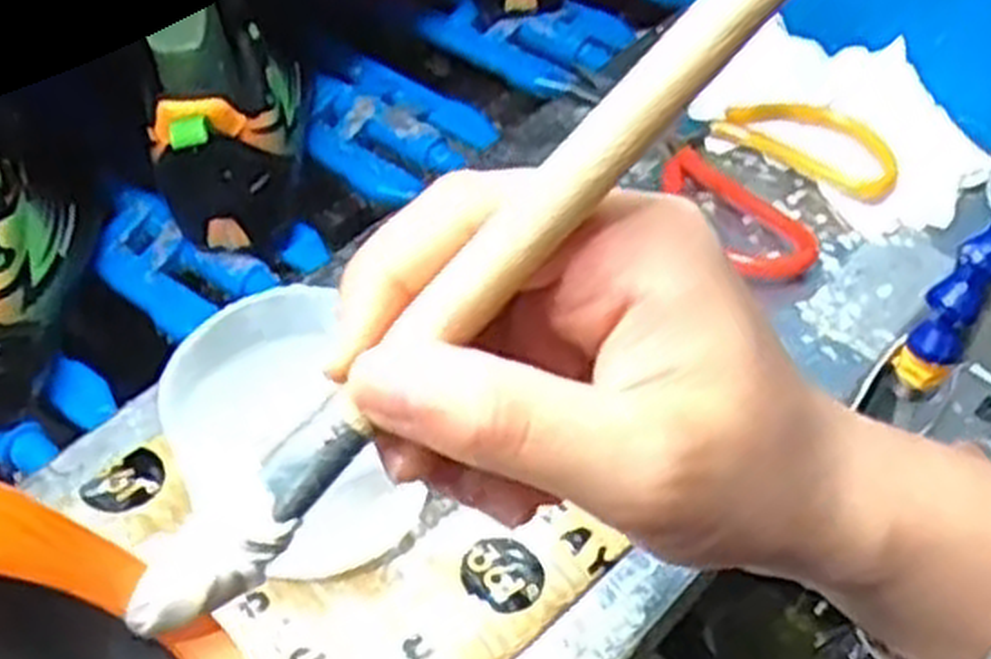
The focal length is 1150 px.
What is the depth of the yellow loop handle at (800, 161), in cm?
62.3
